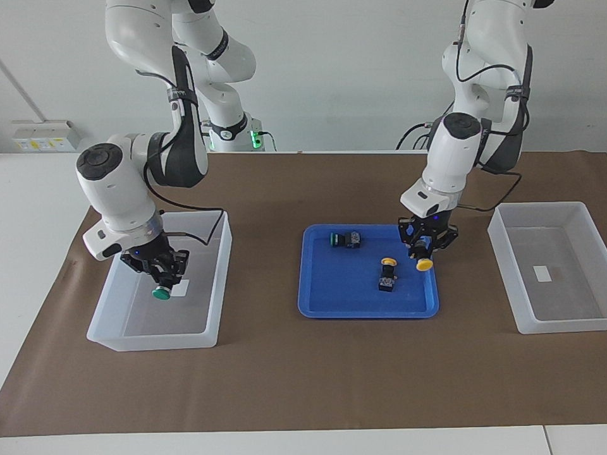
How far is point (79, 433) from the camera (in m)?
0.77
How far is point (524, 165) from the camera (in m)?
1.22
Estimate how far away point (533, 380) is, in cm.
84.1
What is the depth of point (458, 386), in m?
0.83
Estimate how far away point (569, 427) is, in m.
0.79
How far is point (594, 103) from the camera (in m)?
1.91
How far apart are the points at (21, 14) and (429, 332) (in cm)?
183.2
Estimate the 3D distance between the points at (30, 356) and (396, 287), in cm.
83.0
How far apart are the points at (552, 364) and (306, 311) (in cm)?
56.3
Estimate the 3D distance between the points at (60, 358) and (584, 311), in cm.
120.9
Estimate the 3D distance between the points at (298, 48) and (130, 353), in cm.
130.0
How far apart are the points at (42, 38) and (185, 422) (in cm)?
162.2
